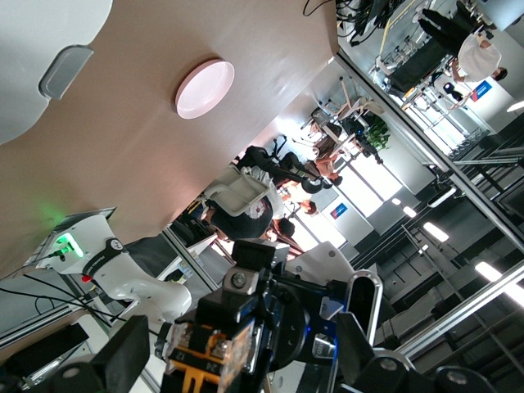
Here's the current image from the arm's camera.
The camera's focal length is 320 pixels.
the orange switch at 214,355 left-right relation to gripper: left
